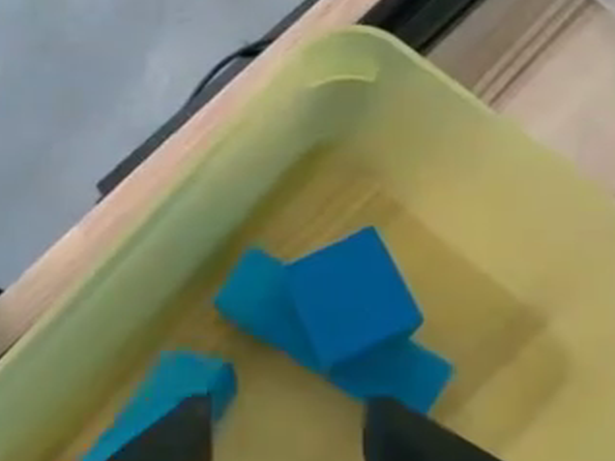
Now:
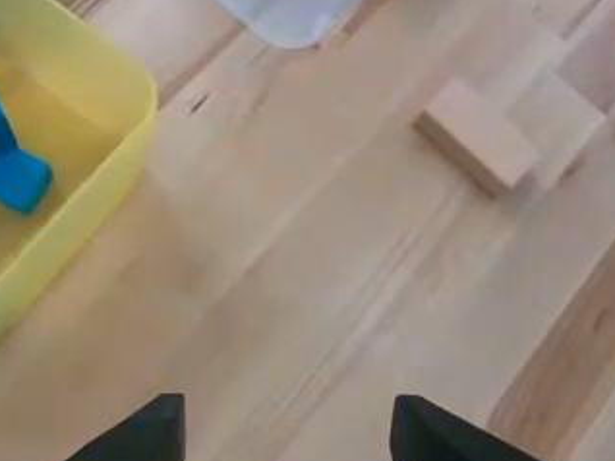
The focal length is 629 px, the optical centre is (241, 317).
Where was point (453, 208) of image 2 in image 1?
out of view
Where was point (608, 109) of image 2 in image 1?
out of view
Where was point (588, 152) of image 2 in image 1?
out of view
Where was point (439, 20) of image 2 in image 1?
out of view
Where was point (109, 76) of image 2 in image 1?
[587, 249]
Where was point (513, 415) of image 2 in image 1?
out of view
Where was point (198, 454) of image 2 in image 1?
out of view
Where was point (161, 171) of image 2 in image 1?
[610, 365]
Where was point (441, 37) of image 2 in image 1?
out of view
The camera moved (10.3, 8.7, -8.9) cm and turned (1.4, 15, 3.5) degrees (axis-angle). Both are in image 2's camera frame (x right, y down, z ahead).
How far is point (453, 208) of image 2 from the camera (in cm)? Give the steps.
In image 1: out of view, so can't triangulate
Depth by eye: about 32.5 cm
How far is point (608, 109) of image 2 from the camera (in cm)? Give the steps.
In image 1: out of view, so can't triangulate
Depth by eye: about 34.9 cm
